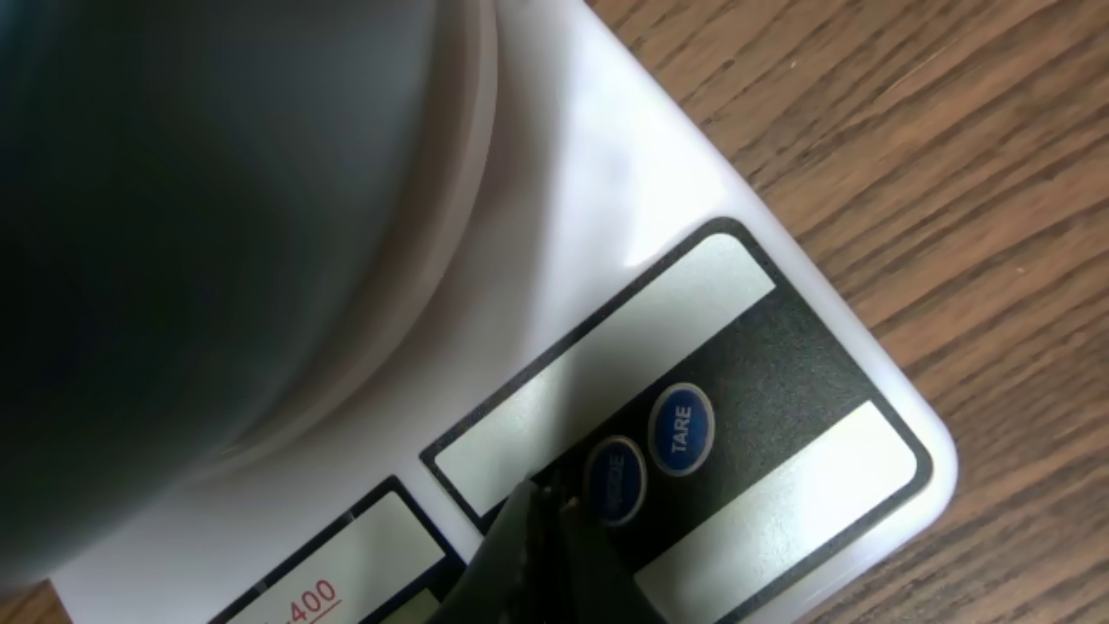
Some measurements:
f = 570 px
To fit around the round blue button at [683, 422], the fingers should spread 1.1 centimetres.
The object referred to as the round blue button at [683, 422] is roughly 1.6 centimetres long.
